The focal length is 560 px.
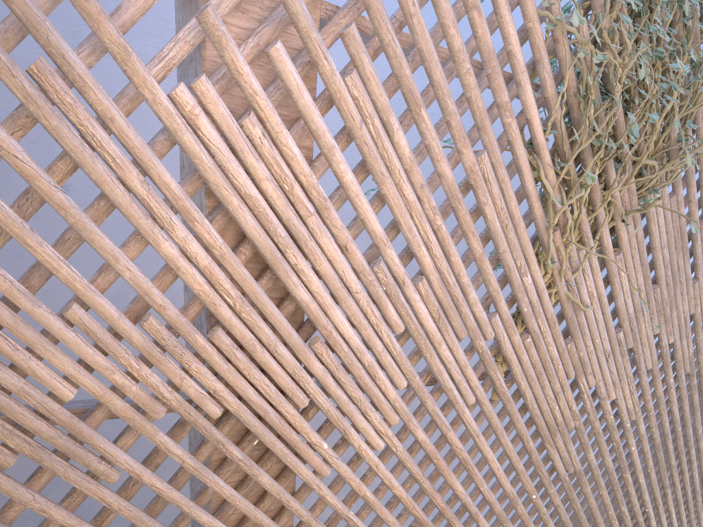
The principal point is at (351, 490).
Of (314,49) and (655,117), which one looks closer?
(314,49)

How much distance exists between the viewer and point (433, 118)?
111 inches

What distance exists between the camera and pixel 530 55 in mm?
2951

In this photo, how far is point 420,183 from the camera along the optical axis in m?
1.30

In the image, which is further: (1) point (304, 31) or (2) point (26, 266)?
(2) point (26, 266)

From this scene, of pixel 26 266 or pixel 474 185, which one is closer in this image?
pixel 474 185

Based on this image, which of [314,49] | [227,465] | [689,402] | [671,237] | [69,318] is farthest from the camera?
[689,402]

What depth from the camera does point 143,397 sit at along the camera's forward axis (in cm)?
110

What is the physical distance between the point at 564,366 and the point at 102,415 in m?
1.51

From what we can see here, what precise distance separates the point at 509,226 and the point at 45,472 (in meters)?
1.30

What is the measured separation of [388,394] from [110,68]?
1.76 metres

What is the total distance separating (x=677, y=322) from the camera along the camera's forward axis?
229 centimetres

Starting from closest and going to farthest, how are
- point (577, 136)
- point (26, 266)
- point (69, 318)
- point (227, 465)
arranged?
point (69, 318), point (227, 465), point (577, 136), point (26, 266)

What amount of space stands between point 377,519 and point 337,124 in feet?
6.46

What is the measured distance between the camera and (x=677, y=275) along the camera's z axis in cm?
215

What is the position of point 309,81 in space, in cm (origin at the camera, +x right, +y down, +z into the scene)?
(-8, -84, 115)

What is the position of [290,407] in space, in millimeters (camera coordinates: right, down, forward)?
(-142, -195, 1321)

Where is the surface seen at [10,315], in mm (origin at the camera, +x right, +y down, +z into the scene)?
(-556, -285, 921)

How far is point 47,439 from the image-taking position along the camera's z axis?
3.37 feet

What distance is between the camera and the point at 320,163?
1.20 m

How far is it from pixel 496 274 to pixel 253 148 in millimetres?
2662

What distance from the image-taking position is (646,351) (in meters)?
2.24

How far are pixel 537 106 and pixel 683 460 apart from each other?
205 cm
